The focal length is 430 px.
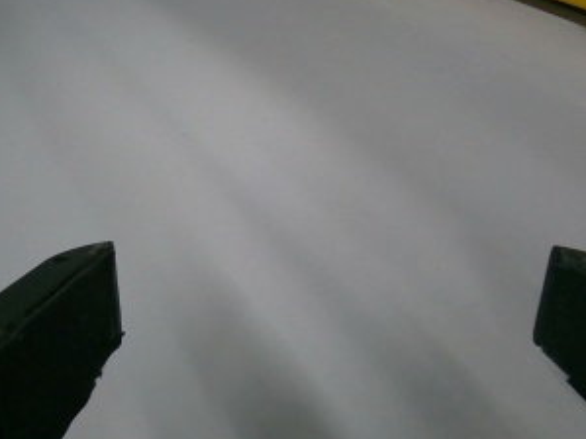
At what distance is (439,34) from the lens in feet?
0.671

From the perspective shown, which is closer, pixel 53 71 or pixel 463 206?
pixel 463 206

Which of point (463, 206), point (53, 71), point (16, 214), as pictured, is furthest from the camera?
point (53, 71)

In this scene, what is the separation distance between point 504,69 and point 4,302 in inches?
7.82

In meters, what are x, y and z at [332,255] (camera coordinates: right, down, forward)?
(0.013, 0.012, 0.145)

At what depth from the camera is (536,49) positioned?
0.191 meters

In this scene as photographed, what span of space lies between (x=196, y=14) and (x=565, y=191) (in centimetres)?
20.5

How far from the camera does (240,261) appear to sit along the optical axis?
0.148 metres

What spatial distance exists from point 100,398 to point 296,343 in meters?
0.062

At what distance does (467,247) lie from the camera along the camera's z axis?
0.140 m

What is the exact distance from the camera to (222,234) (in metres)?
0.155

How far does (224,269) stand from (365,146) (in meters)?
0.074

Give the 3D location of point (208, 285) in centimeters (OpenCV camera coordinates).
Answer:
(-2.9, 2.2, 14.4)

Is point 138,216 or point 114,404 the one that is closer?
point 114,404

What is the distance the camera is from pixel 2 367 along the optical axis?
0.172 feet

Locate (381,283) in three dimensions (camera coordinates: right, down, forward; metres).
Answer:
(0.028, 0.020, 0.137)

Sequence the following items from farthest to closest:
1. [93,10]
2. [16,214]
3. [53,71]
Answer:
1. [93,10]
2. [53,71]
3. [16,214]

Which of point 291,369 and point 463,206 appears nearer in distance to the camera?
point 291,369

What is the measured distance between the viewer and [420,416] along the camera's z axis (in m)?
0.114

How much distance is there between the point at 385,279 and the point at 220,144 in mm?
90

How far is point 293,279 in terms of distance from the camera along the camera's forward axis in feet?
0.464

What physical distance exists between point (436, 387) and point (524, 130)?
4.18 inches

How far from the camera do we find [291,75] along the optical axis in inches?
7.89
